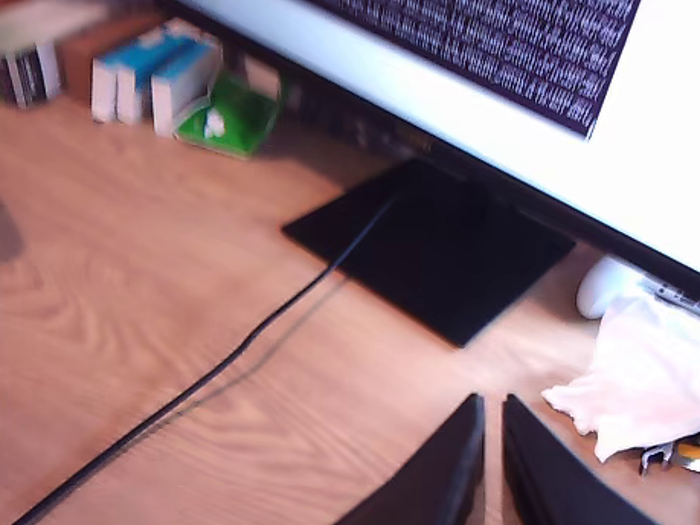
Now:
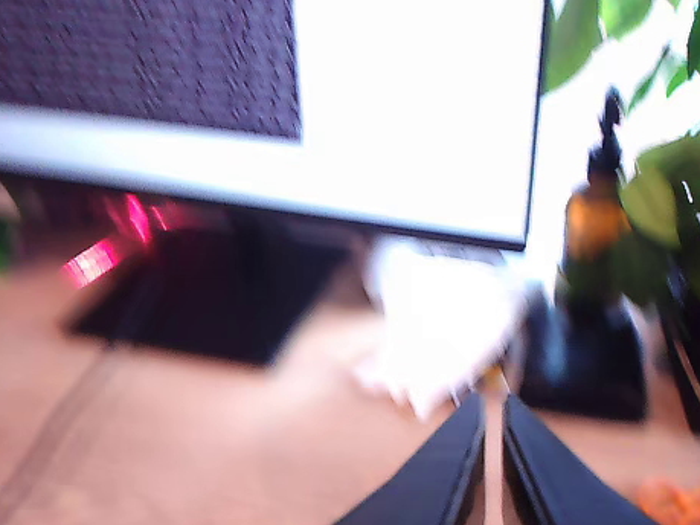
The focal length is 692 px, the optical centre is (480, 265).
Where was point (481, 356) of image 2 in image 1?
[688, 421]
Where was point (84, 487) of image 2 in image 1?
[264, 406]
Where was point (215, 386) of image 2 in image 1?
[406, 347]
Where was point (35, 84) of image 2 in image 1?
out of view
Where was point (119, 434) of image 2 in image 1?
[308, 363]
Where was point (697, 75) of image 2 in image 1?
out of view
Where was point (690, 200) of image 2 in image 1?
out of view
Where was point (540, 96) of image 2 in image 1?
out of view
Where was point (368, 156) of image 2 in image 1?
[653, 176]
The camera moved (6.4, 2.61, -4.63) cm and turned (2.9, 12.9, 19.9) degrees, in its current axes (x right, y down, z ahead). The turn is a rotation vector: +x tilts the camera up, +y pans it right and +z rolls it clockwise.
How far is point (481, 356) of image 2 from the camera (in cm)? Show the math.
Same point in image 1: (688, 421)
Lens distortion: small
Corrected for the turn = (688, 421) rotated by (-2.9, -12.9, -19.9) degrees = (575, 398)
Parallax in x = 575 − 481 = 94 px
Pixels from centre = 575 − 480 = 95 px
Depth = (focal length × move right − pixels from centre × move ahead) / parallax = (692 × 6.4 − 95 × (-4.63)) / 94 = (4428.8 − (-439.85)) / 94 = 4868.65 / 94 = 51.8 cm
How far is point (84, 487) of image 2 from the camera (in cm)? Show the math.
Same point in image 1: (264, 406)
Lens distortion: small
Corrected for the turn = (264, 406) rotated by (-2.9, -12.9, -19.9) degrees = (153, 559)
Parallax in y = 559 − 487 = 72 px
Pixels from centre = 559 − 265 = 294 px
Depth = (focal length × move down − pixels from centre × move ahead) / parallax = (692 × 2.61 − 294 × (-4.63)) / 72 = (1806.12 − (-1361.22)) / 72 = 3167.34 / 72 = 44.0 cm
